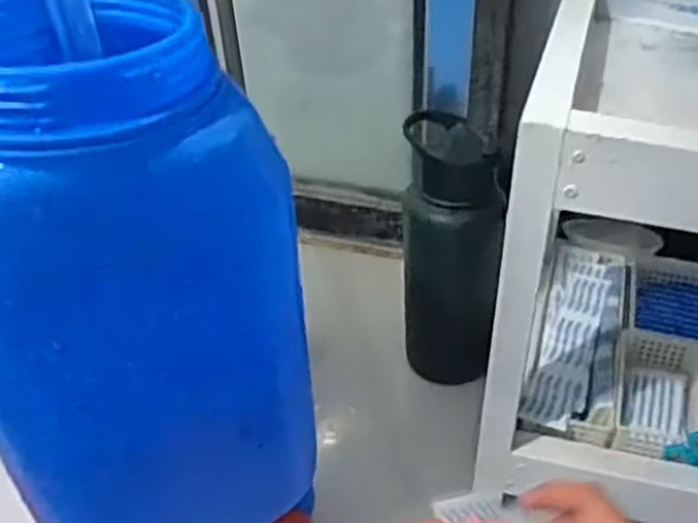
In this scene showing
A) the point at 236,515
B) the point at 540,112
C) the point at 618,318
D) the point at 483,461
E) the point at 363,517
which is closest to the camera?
the point at 540,112

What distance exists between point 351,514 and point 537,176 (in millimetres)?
486

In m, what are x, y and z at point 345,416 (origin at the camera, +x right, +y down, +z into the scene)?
(0.000, 0.162, 0.783)

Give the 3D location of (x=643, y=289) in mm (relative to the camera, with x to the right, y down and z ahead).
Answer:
(304, 28, 726)

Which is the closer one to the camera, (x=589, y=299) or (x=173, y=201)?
(x=173, y=201)

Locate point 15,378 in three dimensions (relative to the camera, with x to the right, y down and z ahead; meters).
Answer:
(-0.154, 0.057, 0.392)

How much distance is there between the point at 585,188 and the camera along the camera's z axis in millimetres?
404

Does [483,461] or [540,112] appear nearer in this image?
[540,112]

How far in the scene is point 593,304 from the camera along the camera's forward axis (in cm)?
66.7

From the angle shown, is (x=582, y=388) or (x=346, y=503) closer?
(x=582, y=388)

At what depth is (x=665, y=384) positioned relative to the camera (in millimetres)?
619

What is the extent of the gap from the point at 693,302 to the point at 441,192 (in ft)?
1.002

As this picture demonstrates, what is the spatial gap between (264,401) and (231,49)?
0.287 metres

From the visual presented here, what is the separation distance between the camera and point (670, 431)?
57.2 centimetres

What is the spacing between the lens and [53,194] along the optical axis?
339 millimetres

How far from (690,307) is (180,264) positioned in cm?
52.9

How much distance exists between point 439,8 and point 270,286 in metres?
0.418

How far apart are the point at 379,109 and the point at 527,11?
17.8 cm

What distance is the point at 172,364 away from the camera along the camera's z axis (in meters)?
0.427

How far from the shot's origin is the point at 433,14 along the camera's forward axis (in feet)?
2.381

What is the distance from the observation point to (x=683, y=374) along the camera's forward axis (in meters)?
0.626

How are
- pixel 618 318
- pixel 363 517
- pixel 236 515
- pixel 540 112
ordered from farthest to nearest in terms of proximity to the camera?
1. pixel 363 517
2. pixel 618 318
3. pixel 236 515
4. pixel 540 112

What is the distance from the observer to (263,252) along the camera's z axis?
1.324 ft
